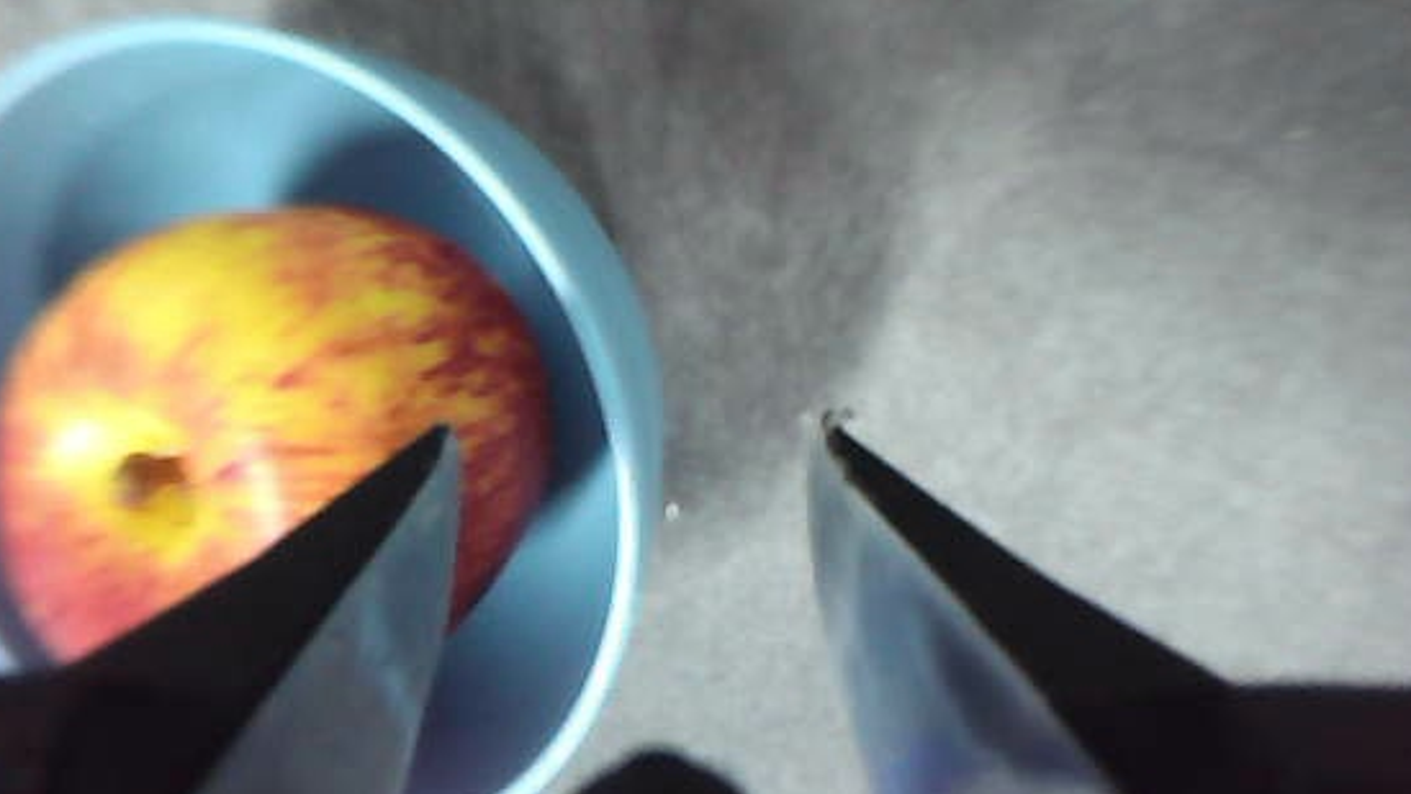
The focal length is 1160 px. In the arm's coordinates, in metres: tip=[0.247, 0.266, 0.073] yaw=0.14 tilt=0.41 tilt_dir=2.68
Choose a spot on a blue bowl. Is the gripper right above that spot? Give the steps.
Blue bowl: pixel (600, 294)
Going straight down, the gripper lands at: (658, 437)
Error right in the image ≈ -0.011 m
Error up in the image ≈ 0.015 m
Image right, in the arm's axes = (cos(yaw), sin(yaw)) = (cos(0.14), sin(0.14)) = (0.990, 0.140)
Image up, in the arm's axes = (-sin(yaw), cos(yaw)) = (-0.140, 0.990)
Move = error right * image right + error up * image up = -0.011 * (0.990, 0.140) + 0.015 * (-0.140, 0.990) = (-0.013, 0.013) m
Goal = tip + move = (0.247, 0.266) + (-0.013, 0.013) = (0.234, 0.279) m
Length of the move = sqrt((-0.013)^2 + 0.013^2) = 0.018 m
Lined up (within 0.02 m)? 0.018 < 0.02, so yes
